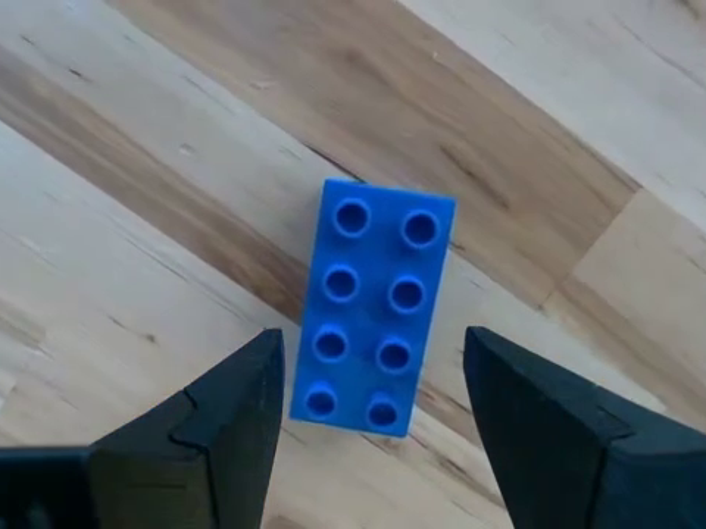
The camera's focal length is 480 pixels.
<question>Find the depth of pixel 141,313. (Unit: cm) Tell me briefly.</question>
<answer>I'd estimate 14.2 centimetres.</answer>
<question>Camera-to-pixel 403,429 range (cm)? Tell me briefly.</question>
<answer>Roughly 12.4 centimetres from the viewpoint.</answer>
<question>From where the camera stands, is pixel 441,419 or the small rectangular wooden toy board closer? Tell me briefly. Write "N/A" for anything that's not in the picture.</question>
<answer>N/A</answer>
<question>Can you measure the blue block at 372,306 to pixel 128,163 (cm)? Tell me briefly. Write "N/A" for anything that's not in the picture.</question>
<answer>Estimated: 8.1 centimetres.</answer>
